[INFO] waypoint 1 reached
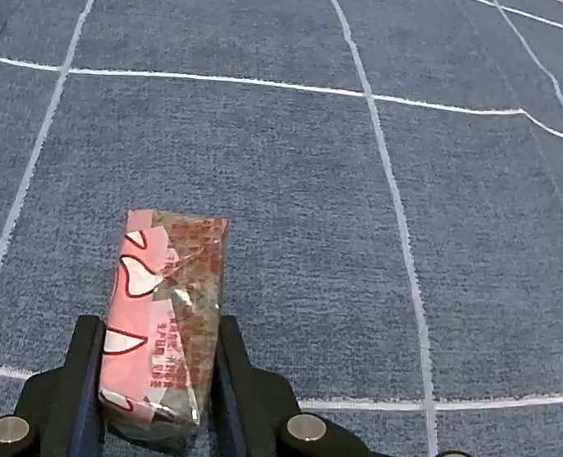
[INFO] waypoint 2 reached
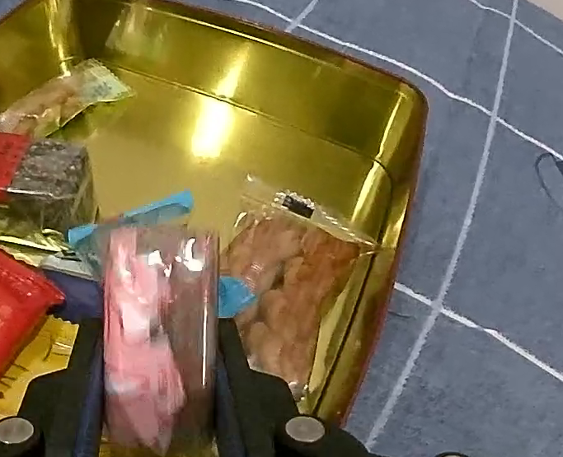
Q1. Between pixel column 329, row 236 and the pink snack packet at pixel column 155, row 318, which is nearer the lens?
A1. The pink snack packet at pixel column 155, row 318.

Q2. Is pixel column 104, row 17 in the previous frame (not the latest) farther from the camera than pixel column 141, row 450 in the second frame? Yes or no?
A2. Yes.

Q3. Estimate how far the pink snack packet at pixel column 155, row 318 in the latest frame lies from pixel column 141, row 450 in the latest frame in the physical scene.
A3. 2.9 centimeters.

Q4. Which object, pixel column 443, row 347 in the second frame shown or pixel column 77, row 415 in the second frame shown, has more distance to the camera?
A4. Pixel column 443, row 347 in the second frame shown.

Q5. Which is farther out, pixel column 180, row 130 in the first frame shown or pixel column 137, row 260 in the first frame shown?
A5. Pixel column 180, row 130 in the first frame shown.

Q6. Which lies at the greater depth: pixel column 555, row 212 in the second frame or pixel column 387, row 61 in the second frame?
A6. Pixel column 387, row 61 in the second frame.

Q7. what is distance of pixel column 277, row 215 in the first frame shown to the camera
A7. 16.2 centimeters.

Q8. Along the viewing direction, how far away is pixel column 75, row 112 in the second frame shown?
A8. 21.0 centimeters.

